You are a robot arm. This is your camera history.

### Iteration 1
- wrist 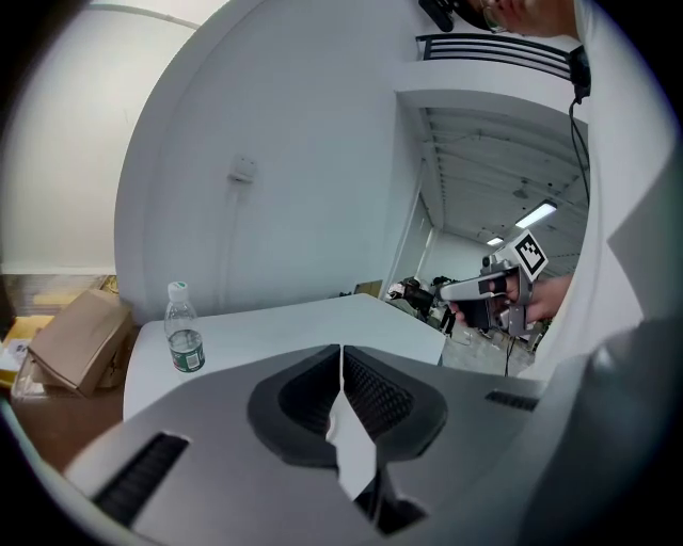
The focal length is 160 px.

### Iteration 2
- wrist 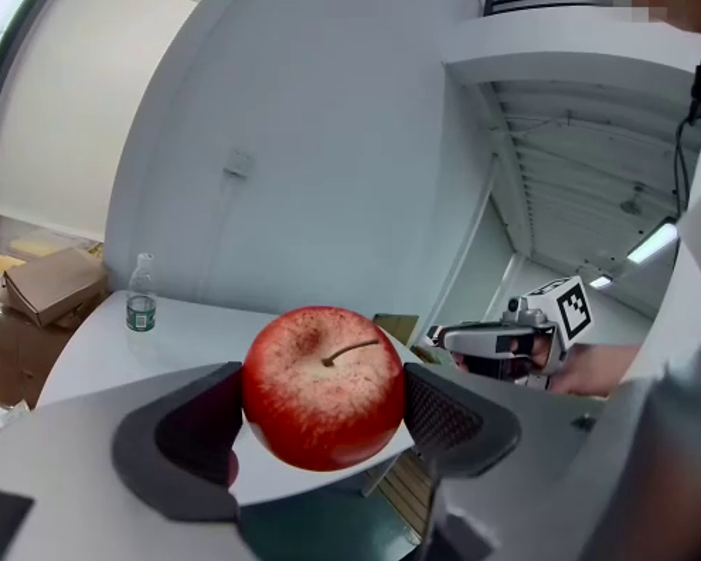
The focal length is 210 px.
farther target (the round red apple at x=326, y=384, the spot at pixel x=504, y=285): spot at pixel x=504, y=285
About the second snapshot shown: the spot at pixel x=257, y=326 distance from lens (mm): 650
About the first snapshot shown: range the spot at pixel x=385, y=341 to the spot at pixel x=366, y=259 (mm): 876
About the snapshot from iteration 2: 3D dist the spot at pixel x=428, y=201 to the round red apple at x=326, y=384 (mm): 1419
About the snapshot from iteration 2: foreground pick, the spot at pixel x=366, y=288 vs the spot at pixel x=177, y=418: spot at pixel x=177, y=418
